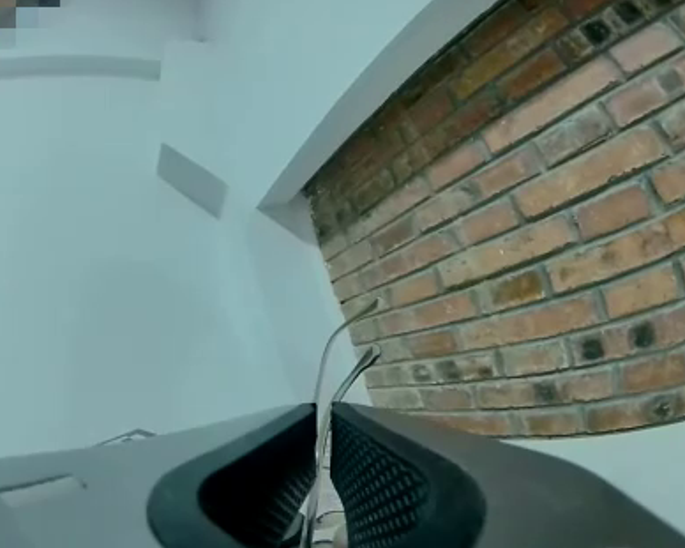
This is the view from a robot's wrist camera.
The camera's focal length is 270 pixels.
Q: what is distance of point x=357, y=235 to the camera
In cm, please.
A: around 64cm
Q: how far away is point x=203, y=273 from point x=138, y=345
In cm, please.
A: around 22cm
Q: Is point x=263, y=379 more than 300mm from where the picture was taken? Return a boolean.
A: true
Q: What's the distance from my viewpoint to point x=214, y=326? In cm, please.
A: around 57cm
